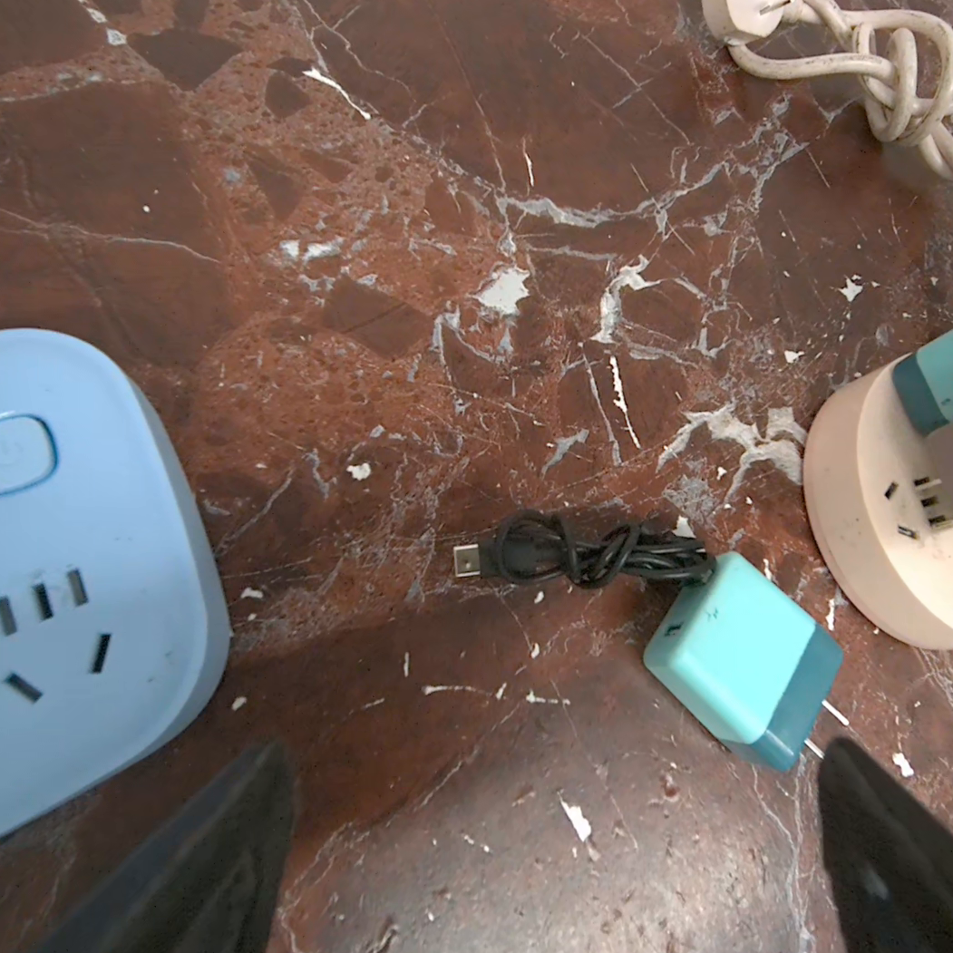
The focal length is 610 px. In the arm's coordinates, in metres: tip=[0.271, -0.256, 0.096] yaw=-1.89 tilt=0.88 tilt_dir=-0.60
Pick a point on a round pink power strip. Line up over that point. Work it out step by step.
Round pink power strip: pixel (914, 565)
Spot straight below the gripper: (459, 733)
Error right in the picture: about 0.141 m
Error up in the picture: about 0.045 m
Picture right, in the arm's axes = (cos(yaw), sin(yaw)) = (cos(-1.89), sin(-1.89)) = (-0.314, -0.949)
Picture up, in the arm's axes = (-sin(yaw), cos(yaw)) = (0.949, -0.314)
Move = error right * picture right + error up * picture up = 0.141 * (-0.314, -0.949) + 0.045 * (0.949, -0.314) = (-0.002, -0.148) m
New position = tip + move = (0.271, -0.256) + (-0.002, -0.148) = (0.269, -0.404) m
Distance to move = sqrt((-0.002)^2 + (-0.148)^2) = 0.148 m
Already lined up (within 0.02 m)? 0.148 >= 0.02, so no
